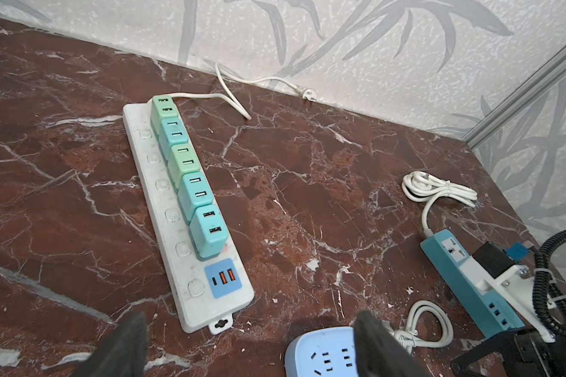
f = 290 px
Ignoring sideways offset, the long white power strip located at column 153, row 185 is ahead of the fingertips along the gripper's pointing direction by 25 cm.
To grasp the long white power strip located at column 153, row 185, the jaws have to slide left.
